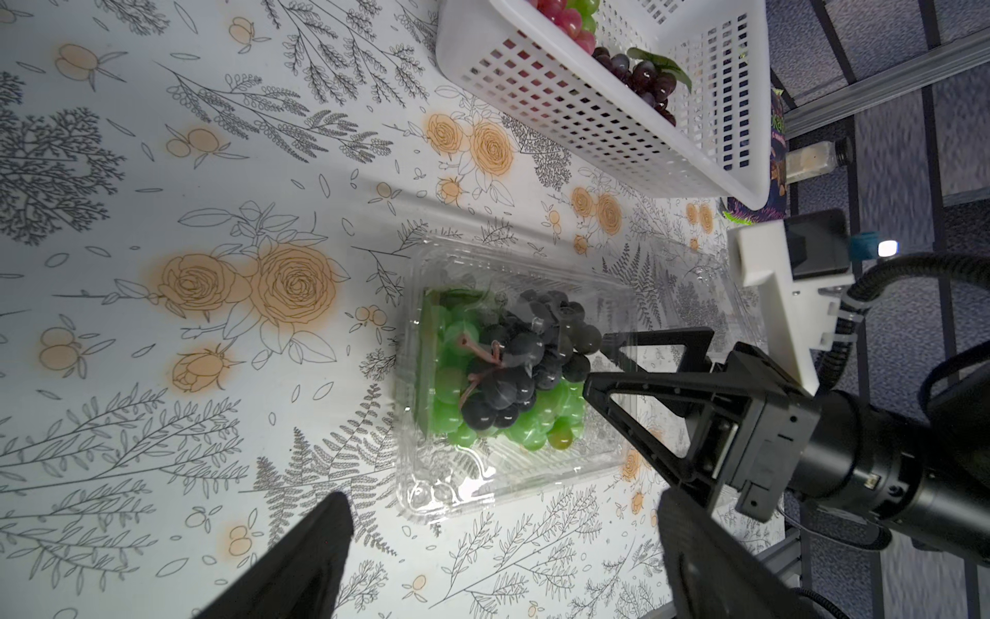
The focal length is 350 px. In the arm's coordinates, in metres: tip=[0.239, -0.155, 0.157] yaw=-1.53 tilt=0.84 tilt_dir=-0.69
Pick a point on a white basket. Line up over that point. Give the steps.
White basket: pixel (507, 54)
Spot straight below the gripper: (358, 422)
Error right in the picture ~ 0.055 m
Error up in the picture ~ 0.203 m
Picture right, in the arm's axes = (cos(yaw), sin(yaw)) = (cos(-1.53), sin(-1.53)) = (0.041, -0.999)
Picture up, in the arm's axes = (-sin(yaw), cos(yaw)) = (0.999, 0.041)
Move = error right * picture right + error up * picture up = 0.055 * (0.041, -0.999) + 0.203 * (0.999, 0.041) = (0.205, -0.047) m
Goal = tip + move = (0.239, -0.155) + (0.205, -0.047) = (0.444, -0.202) m
Length of the move = sqrt(0.205**2 + (-0.047)**2) = 0.210 m
Lined up to begin with (within 0.02 m)? 0.210 >= 0.02, so no
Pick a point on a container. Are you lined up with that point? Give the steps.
Container: pixel (451, 480)
Spot straight below the gripper: (358, 422)
Error right in the picture ~ 0.063 m
Error up in the picture ~ -0.044 m
Picture right, in the arm's axes = (cos(yaw), sin(yaw)) = (cos(-1.53), sin(-1.53)) = (0.041, -0.999)
Picture up, in the arm's axes = (-sin(yaw), cos(yaw)) = (0.999, 0.041)
Move = error right * picture right + error up * picture up = 0.063 * (0.041, -0.999) + (-0.044) * (0.999, 0.041) = (-0.041, -0.065) m
Goal = tip + move = (0.239, -0.155) + (-0.041, -0.065) = (0.198, -0.220) m
Length of the move = sqrt((-0.041)**2 + (-0.065)**2) = 0.077 m
Lined up (within 0.02 m)? 0.077 >= 0.02, so no
